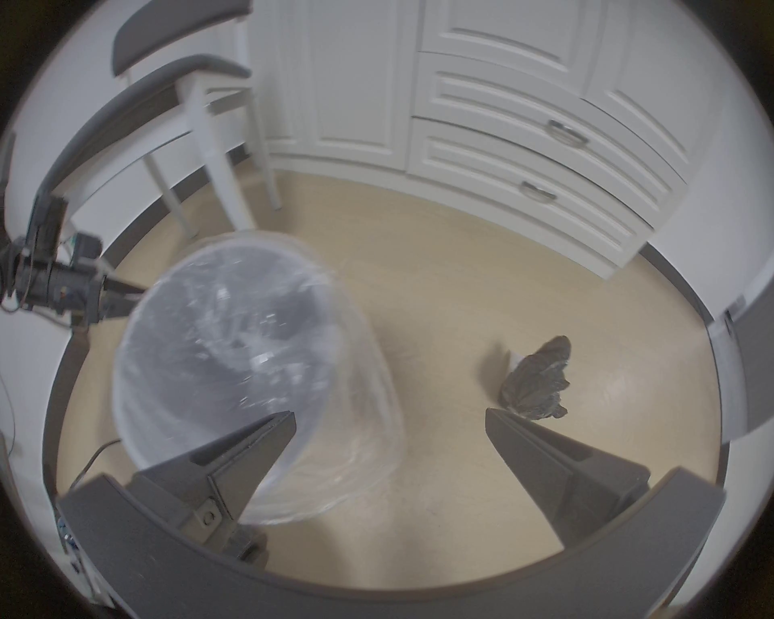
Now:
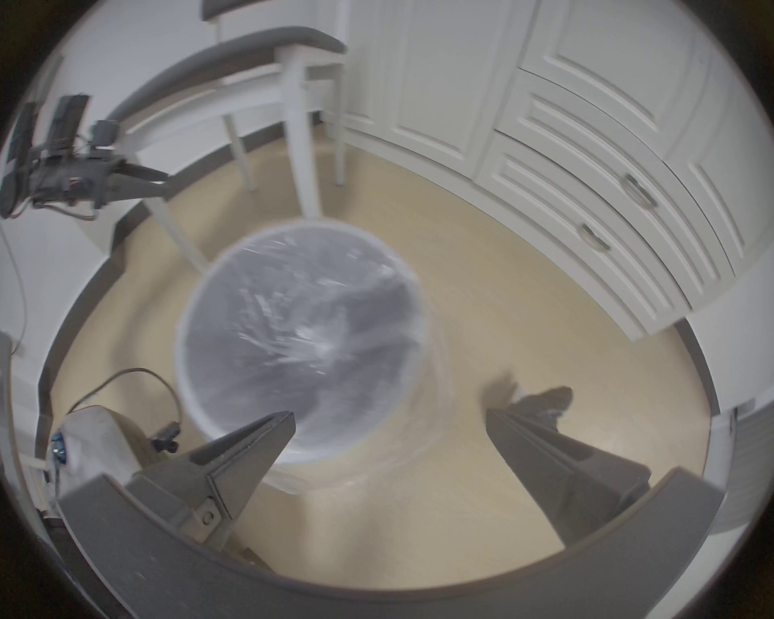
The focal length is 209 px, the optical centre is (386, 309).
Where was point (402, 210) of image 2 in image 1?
[344, 217]
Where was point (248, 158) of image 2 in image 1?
[184, 207]
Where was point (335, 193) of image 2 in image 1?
[274, 219]
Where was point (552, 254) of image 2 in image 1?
[501, 219]
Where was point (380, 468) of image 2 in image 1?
[399, 484]
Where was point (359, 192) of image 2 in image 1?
[298, 211]
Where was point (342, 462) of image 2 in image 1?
[355, 491]
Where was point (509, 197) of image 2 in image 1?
[445, 176]
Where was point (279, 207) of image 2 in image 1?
hidden
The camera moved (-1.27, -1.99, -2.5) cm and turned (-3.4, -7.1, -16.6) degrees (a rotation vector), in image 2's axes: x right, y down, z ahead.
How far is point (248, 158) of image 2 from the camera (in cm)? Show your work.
Match in image 1: (184, 207)
Lens distortion: too large to triangulate
Depth by eye ≈ 73.9 cm
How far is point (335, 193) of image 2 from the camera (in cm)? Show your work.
Match in image 1: (274, 219)
Lens distortion: too large to triangulate
Depth by eye ≈ 61.6 cm
